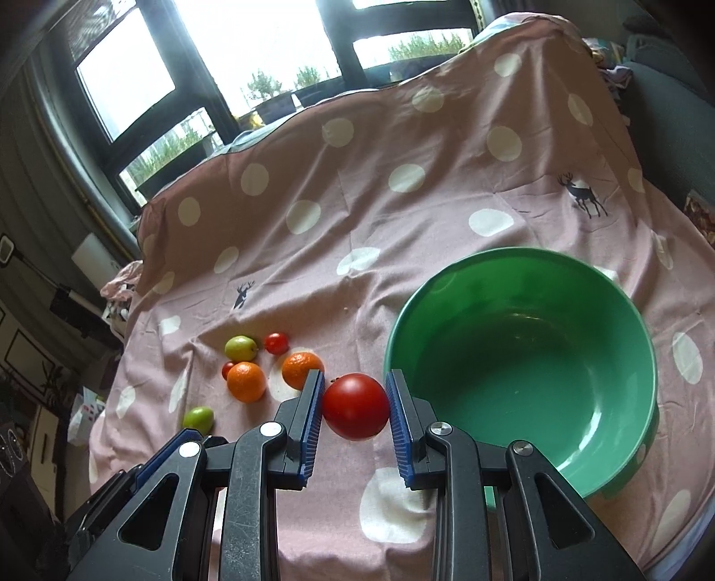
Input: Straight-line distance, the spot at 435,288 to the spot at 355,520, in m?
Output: around 0.203m
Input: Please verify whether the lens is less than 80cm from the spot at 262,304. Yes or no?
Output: yes
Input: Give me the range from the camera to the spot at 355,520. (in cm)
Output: around 17.3cm
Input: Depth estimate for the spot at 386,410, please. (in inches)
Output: around 4.1in
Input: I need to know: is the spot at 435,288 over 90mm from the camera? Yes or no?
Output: yes
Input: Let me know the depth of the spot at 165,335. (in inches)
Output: around 16.1in
